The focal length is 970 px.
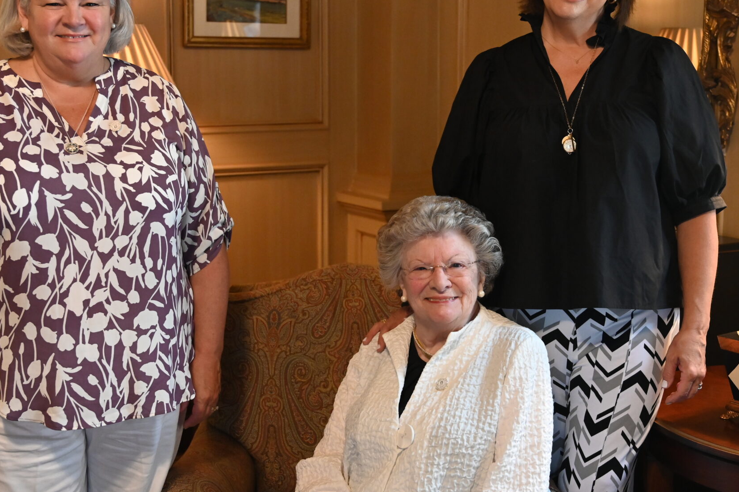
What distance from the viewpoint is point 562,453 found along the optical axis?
74.8 inches

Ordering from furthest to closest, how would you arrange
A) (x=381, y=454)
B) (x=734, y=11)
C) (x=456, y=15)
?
(x=456, y=15) > (x=734, y=11) > (x=381, y=454)

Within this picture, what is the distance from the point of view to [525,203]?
184 cm

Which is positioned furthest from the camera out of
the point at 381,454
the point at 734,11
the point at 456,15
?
the point at 456,15

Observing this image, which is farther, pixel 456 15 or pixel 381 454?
pixel 456 15

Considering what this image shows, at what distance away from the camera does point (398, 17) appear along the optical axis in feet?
13.3

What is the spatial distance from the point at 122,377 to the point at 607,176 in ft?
3.12

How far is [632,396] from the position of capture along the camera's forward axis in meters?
1.85

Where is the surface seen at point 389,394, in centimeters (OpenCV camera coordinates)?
(4, 27, 178)

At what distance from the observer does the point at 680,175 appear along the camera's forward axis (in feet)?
5.98

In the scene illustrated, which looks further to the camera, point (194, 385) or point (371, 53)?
point (371, 53)

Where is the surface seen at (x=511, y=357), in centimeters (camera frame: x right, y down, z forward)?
(25, 19, 170)

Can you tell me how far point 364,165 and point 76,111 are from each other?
2.68m

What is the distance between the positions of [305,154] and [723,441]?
2.74 metres

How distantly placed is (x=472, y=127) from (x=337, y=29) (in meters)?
2.55

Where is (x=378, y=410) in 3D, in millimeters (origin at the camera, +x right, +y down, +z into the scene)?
(16, 296, 1769)

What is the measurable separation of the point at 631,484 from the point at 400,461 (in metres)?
0.51

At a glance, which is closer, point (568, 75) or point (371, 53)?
point (568, 75)

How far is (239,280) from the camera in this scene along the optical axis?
430 centimetres

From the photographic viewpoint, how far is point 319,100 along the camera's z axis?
4365mm

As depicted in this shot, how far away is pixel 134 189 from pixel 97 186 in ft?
0.22

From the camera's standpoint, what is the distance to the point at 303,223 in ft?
14.5

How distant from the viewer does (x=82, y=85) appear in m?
1.77
